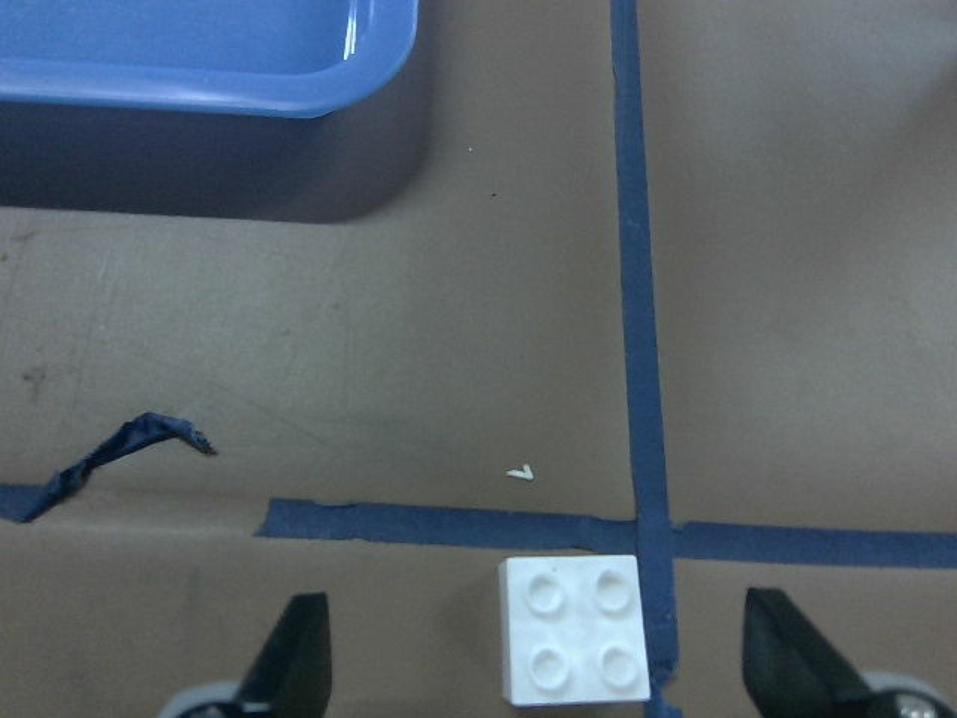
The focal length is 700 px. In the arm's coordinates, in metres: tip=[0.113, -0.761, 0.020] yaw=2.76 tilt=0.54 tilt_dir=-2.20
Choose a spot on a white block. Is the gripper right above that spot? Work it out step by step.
White block: pixel (573, 628)
Spot straight below the gripper: (532, 609)
Gap right in the image: about 0.010 m
Gap up in the image: about -0.004 m
Image right, in the arm's axes = (cos(yaw), sin(yaw)) = (cos(2.76), sin(2.76)) = (-0.928, 0.372)
Image up, in the arm's axes = (-sin(yaw), cos(yaw)) = (-0.372, -0.928)
Move = gap right * image right + gap up * image up = 0.010 * (-0.928, 0.372) + (-0.004) * (-0.372, -0.928) = (-0.008, 0.007) m
New position = tip + move = (0.113, -0.761) + (-0.008, 0.007) = (0.105, -0.754) m
Distance to move = sqrt((-0.008)^2 + 0.007^2) = 0.011 m
Lined up (within 0.02 m)? 0.011 < 0.02, so yes
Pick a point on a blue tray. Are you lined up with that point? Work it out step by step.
Blue tray: pixel (290, 59)
Spot straight below the gripper: (532, 609)
Gap right in the image: about -0.072 m
Gap up in the image: about 0.178 m
Image right, in the arm's axes = (cos(yaw), sin(yaw)) = (cos(2.76), sin(2.76)) = (-0.928, 0.372)
Image up, in the arm's axes = (-sin(yaw), cos(yaw)) = (-0.372, -0.928)
Move = gap right * image right + gap up * image up = -0.072 * (-0.928, 0.372) + 0.178 * (-0.372, -0.928) = (0.001, -0.192) m
New position = tip + move = (0.113, -0.761) + (0.001, -0.192) = (0.114, -0.953) m
Distance to move = sqrt(0.001^2 + (-0.192)^2) = 0.192 m
Lined up (within 0.02 m)? 0.192 >= 0.02, so no
